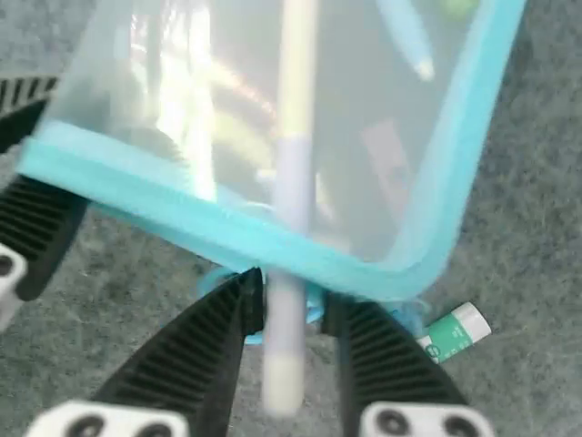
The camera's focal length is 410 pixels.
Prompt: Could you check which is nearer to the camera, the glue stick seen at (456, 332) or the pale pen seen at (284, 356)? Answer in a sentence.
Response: From the camera's viewpoint, the closer of the glue stick seen at (456, 332) and the pale pen seen at (284, 356) is the pale pen.

